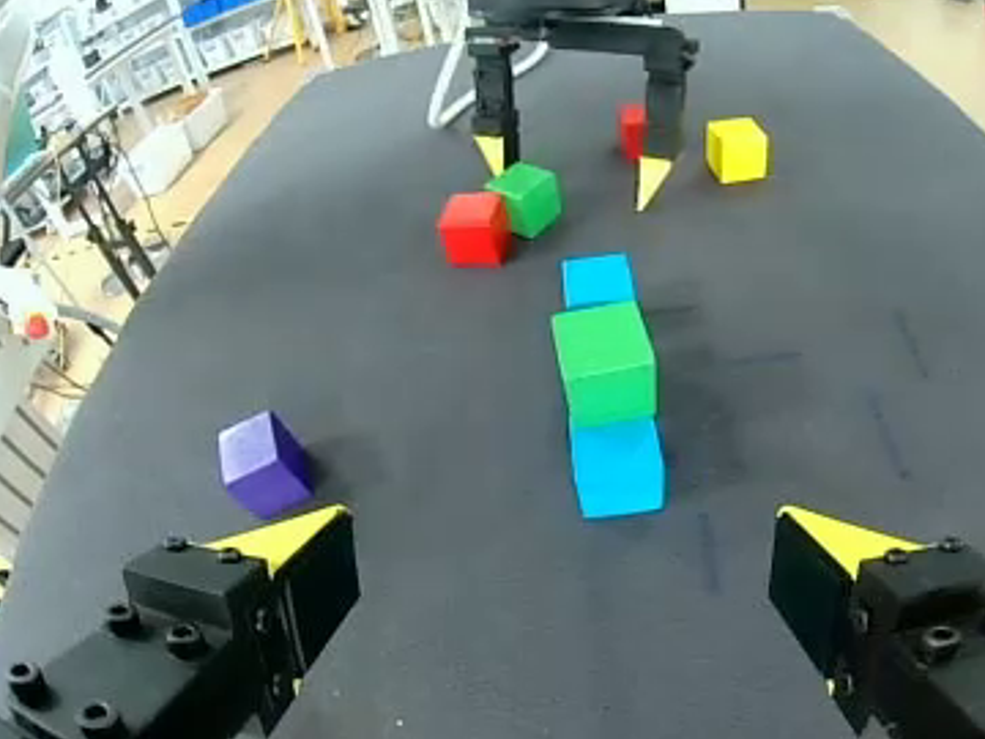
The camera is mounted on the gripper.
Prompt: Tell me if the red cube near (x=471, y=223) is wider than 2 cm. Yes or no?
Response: Yes.

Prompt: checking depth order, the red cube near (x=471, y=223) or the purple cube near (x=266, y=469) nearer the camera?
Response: The purple cube.

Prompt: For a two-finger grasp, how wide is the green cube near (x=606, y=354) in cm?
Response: 2.8 cm.

